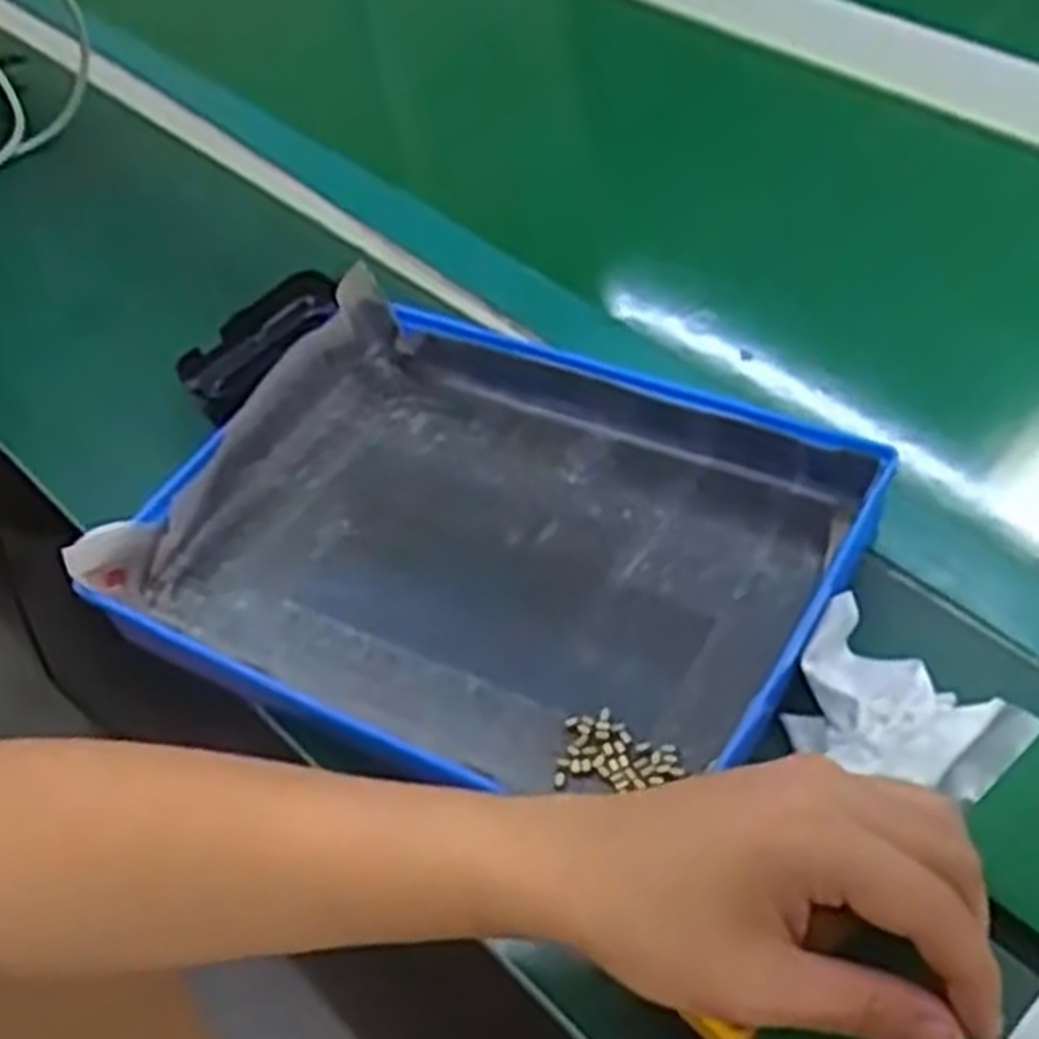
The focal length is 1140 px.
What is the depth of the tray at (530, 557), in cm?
54.2
